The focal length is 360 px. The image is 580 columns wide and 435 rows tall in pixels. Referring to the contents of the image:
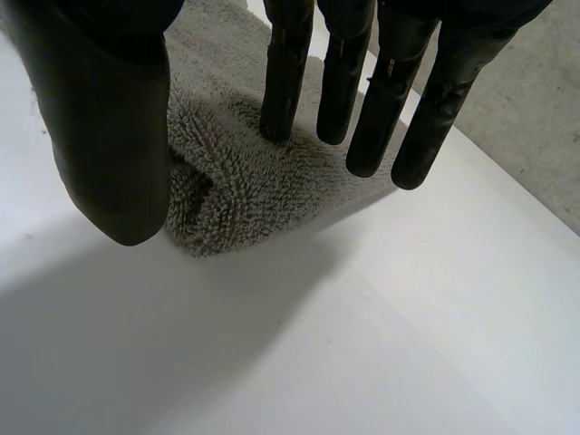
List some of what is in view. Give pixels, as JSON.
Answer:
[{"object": "towel", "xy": [236, 182]}]

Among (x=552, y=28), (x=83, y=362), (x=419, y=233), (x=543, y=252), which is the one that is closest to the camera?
(x=83, y=362)

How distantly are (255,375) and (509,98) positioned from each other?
0.65 m

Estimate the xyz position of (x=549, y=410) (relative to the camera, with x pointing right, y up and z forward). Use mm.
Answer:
(158, -118, 212)

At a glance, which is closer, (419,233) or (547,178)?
(419,233)

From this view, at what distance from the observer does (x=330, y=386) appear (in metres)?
0.14

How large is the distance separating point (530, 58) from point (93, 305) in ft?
2.25

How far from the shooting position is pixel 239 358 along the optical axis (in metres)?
0.13

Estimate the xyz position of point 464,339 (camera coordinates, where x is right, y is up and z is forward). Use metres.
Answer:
(0.107, -0.075, 0.212)

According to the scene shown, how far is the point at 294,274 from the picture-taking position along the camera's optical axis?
174 millimetres

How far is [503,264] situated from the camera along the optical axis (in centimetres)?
32.1

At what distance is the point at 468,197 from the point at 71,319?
393 mm

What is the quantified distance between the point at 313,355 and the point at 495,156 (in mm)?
618

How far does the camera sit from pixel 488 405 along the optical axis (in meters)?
0.19

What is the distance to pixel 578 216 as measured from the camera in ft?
1.94

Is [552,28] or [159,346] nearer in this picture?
[159,346]

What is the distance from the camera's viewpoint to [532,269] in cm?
35.4

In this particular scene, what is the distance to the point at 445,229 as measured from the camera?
11.79 inches
